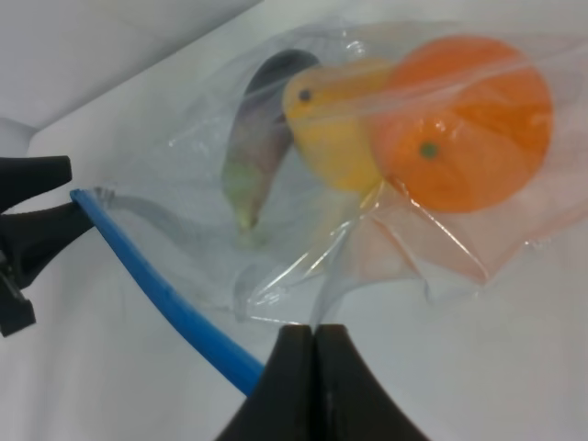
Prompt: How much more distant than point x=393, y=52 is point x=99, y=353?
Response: 17.9 cm.

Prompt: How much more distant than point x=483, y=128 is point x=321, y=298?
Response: 6.9 cm.

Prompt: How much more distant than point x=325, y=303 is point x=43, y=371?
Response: 25.8 cm.

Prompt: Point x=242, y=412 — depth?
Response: 8.4 cm.

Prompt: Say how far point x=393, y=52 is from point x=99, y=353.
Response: 38.1 cm.

